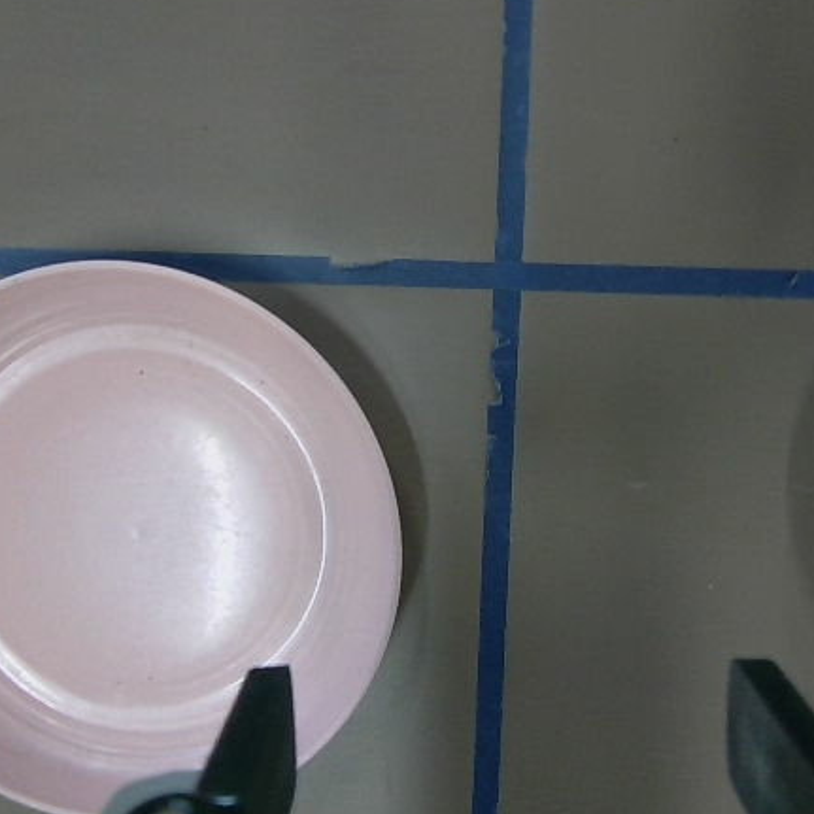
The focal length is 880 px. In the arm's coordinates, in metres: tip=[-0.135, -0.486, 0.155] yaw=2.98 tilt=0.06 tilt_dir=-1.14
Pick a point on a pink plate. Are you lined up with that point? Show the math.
Pink plate: pixel (118, 501)
Going straight down, the gripper lands at: (490, 507)
Offset right in the image ≈ -0.140 m
Offset up in the image ≈ 0.005 m
Image right, in the arm's axes = (cos(yaw), sin(yaw)) = (cos(2.98), sin(2.98)) = (-0.987, 0.161)
Image up, in the arm's axes = (-sin(yaw), cos(yaw)) = (-0.161, -0.987)
Move = offset right × image right + offset up × image up = -0.140 × (-0.987, 0.161) + 0.005 × (-0.161, -0.987) = (0.137, -0.027) m
Target = tip + move = (-0.135, -0.486) + (0.137, -0.027) = (0.002, -0.513) m
Length of the move = √(0.137² + (-0.027)²) = 0.140 m
Lined up (within 0.02 m)? 0.140 ≥ 0.02, so no
